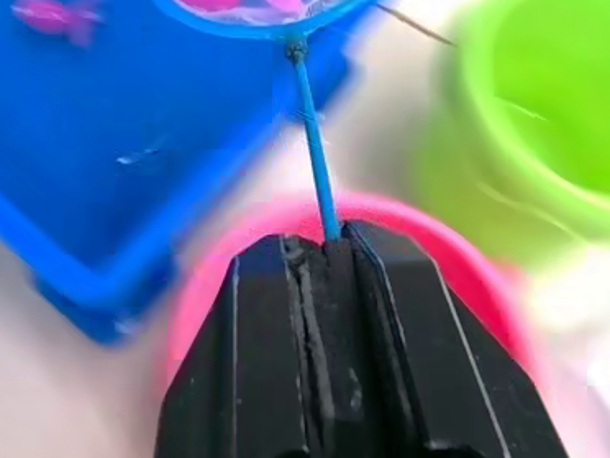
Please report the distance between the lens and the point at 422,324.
around 66 millimetres
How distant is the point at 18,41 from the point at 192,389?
around 273 millimetres
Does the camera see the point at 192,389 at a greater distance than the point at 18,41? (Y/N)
N
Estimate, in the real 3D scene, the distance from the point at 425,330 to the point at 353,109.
around 261 millimetres
